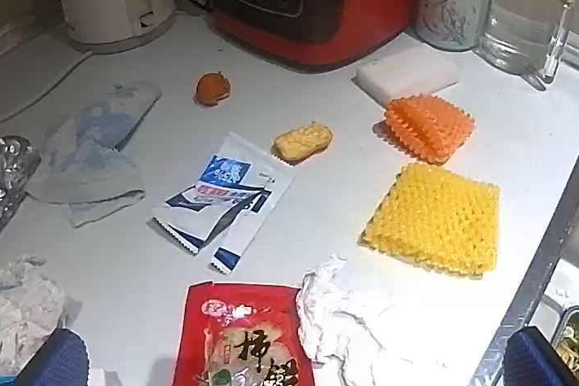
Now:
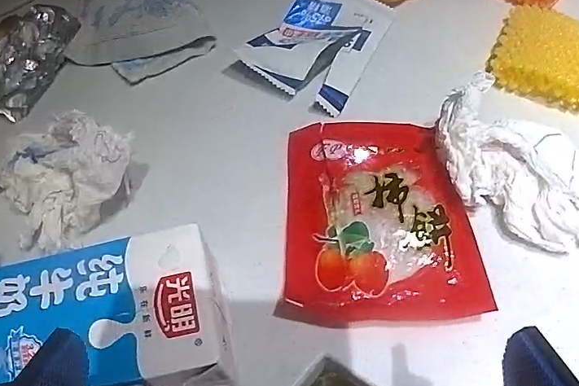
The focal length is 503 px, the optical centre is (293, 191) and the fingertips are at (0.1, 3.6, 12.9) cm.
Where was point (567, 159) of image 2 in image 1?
[404, 328]
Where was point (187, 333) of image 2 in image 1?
out of view
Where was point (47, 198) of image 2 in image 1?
[5, 326]
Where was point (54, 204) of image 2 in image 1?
[11, 331]
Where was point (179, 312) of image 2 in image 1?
out of view
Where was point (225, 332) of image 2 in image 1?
out of view
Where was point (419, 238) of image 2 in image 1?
[271, 385]
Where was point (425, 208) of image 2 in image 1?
[280, 362]
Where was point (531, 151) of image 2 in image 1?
[372, 321]
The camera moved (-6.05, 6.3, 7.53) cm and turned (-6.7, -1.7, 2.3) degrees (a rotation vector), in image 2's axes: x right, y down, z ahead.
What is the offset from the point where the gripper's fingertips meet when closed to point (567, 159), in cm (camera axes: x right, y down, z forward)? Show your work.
In image 1: (404, 328)
Lens distortion: too large to triangulate
Estimated depth ≈ 23.9 cm
Right of the camera ≈ 14.6 cm
Down from the camera ≈ -1.7 cm
From the fingertips = (right, down, depth) − fingertips = (14.6, -1.7, 23.9) − (0.1, 3.6, 12.9) = (14.5, -5.3, 11.0) cm
Between the fingers? no
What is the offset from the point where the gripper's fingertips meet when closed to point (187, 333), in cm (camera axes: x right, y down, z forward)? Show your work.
In image 1: out of view, so can't triangulate
Estimated depth ≈ 17.5 cm
Right of the camera ≈ -3.9 cm
Down from the camera ≈ 5.2 cm
From the fingertips = (right, down, depth) − fingertips = (-3.9, 5.2, 17.5) − (0.1, 3.6, 12.9) = (-4.0, 1.6, 4.6) cm
Between the fingers? no
